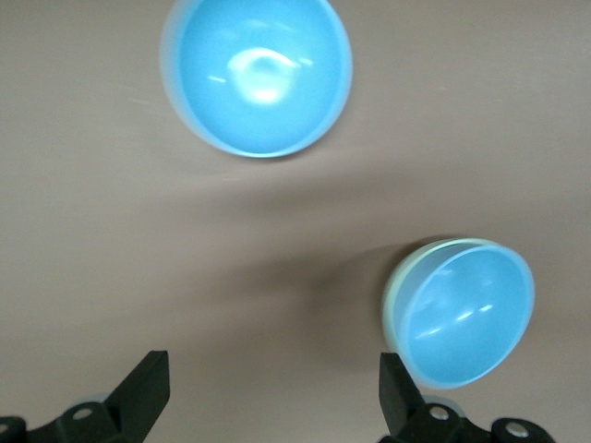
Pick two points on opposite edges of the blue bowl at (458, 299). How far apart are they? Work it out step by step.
Actual span ~ 12.8 cm
Edge pixels: (383, 313), (530, 313)
Span in the image = 530 - 383 = 147 px
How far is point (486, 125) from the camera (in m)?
0.34
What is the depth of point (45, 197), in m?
0.32
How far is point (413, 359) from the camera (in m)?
0.32
